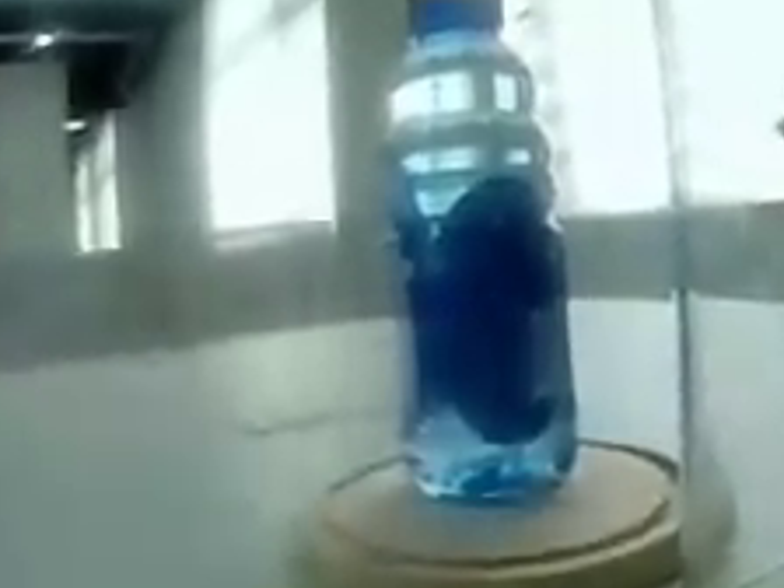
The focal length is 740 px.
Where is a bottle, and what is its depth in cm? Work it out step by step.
Location: (470, 159)
Edges: (395, 244), (559, 235)
Apparent size = sqrt((559 - 395)^2 + (244 - 235)^2) = 164 px
True size ≈ 6.2 cm
Depth = focal length * true size / apparent size = 740 * 6.2 / 164 = 28.0 cm
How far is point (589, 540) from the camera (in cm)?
24.0
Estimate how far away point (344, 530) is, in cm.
26.6
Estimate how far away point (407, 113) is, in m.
0.269
